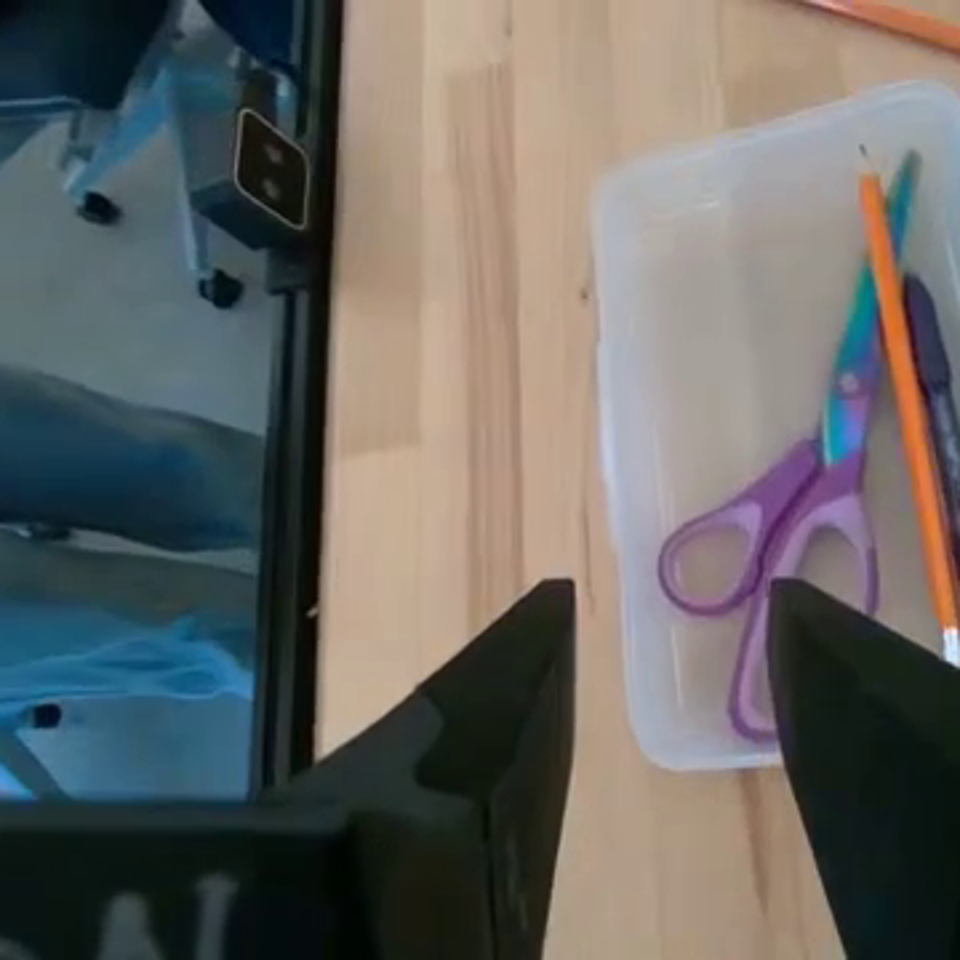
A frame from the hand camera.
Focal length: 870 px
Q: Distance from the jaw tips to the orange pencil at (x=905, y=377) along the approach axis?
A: Roughly 18.3 centimeters.
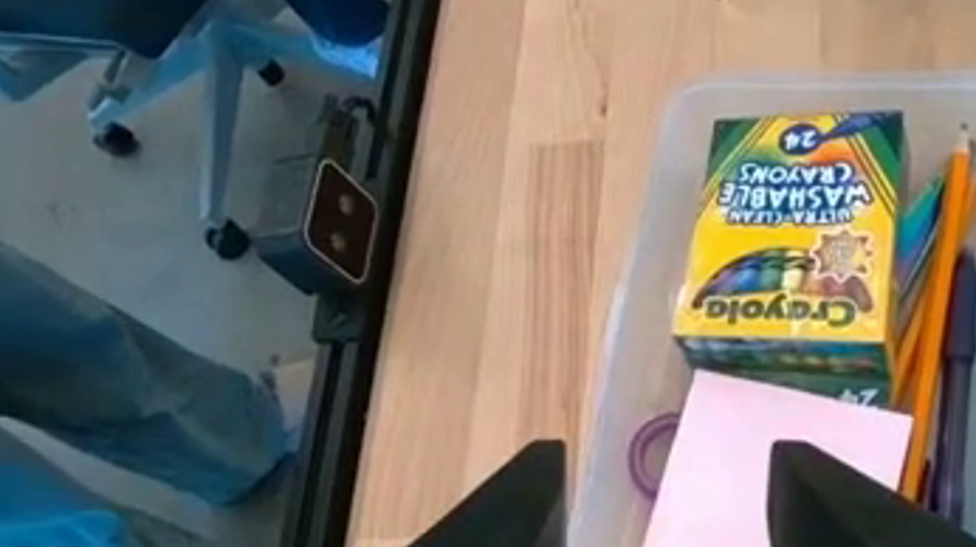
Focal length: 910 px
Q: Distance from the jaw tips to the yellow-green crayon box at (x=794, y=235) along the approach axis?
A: Roughly 21.6 centimeters.
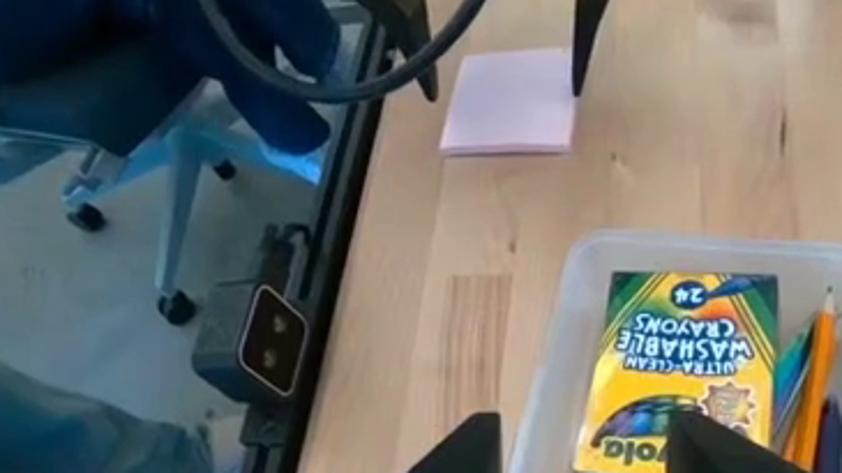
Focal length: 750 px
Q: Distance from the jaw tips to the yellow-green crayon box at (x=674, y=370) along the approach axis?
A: Roughly 17.4 centimeters.
